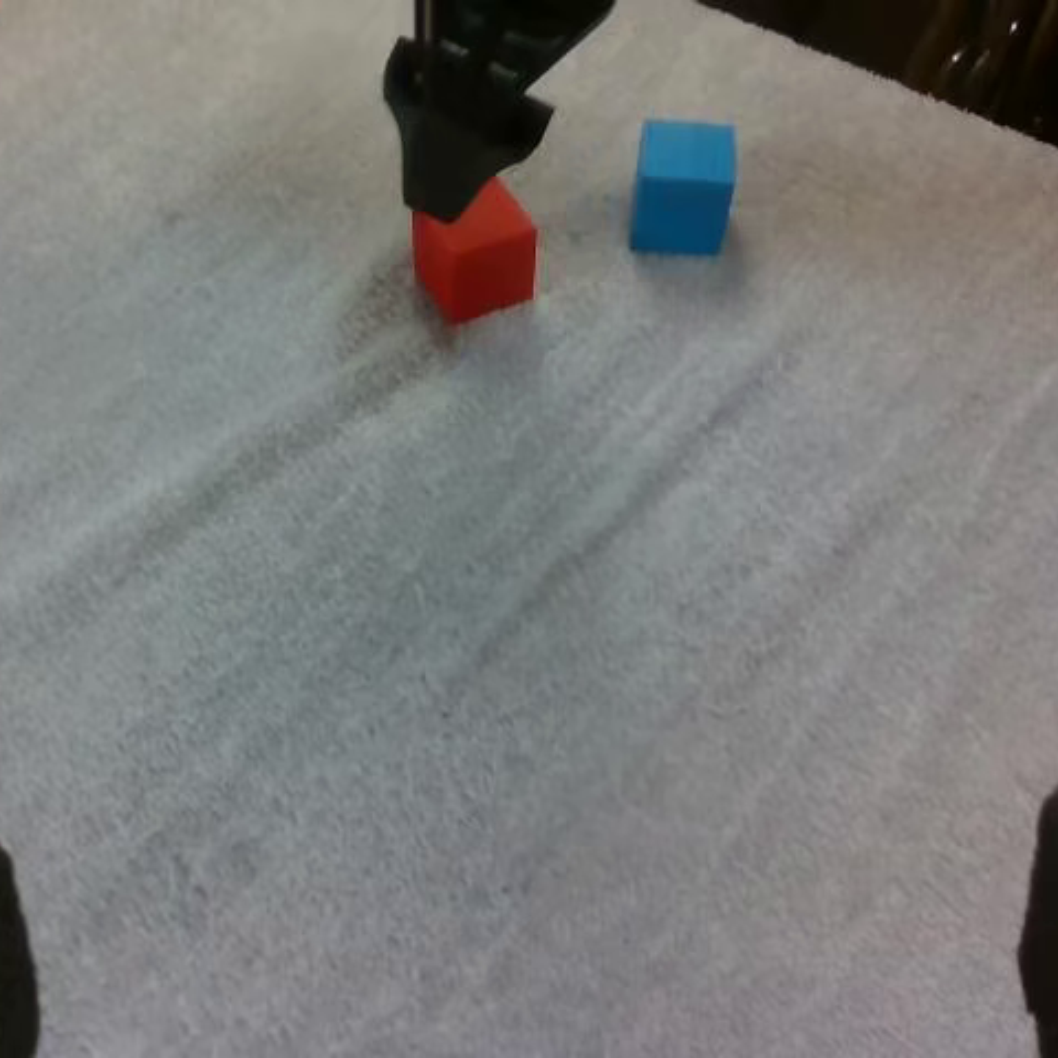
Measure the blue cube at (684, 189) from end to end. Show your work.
Physical span ≈ 5.1 cm
Edges: (679, 251), (690, 124)
Span in the image = √((690 - 679)² + (251 - 124)²) = 127 px
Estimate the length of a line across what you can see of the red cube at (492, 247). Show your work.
Physical span ≈ 5.2 cm
Edges: (420, 280), (535, 229)
Span in the image = √((535 - 420)² + (280 - 229)²) = 126 px
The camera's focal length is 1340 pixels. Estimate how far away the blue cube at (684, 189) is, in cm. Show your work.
Depth = focal length × physical span / span in the image = 1340 × 5.1 / 127 = 53.8 cm
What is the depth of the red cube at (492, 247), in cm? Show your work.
Depth = focal length × physical span / span in the image = 1340 × 5.2 / 126 = 55.3 cm
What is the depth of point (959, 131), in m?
0.620
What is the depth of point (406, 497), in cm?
48.9
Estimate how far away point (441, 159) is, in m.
0.436
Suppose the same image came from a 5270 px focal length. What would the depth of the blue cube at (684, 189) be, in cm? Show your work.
Depth = focal length × physical span / span in the image = 5270 × 5.1 / 127 = 211.6 cm
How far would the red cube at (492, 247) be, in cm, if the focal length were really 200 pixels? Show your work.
Depth = focal length × physical span / span in the image = 200 × 5.2 / 126 = 8.3 cm
